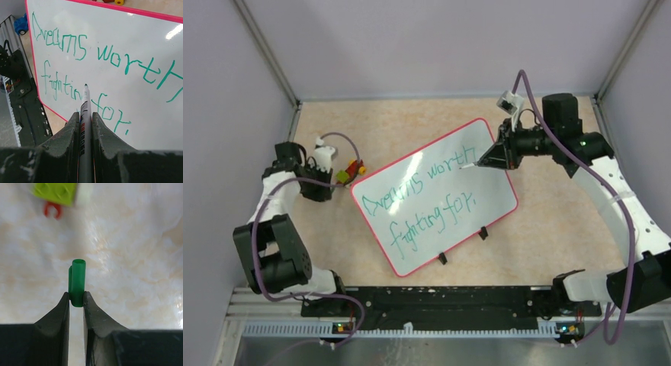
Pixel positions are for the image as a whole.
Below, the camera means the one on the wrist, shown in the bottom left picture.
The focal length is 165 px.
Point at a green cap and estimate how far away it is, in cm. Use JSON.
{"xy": [78, 282], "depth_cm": 13.7}
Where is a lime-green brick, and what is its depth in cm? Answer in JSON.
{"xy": [56, 191], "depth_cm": 12.6}
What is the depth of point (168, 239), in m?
0.189
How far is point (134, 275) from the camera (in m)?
0.205
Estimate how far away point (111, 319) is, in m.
0.089
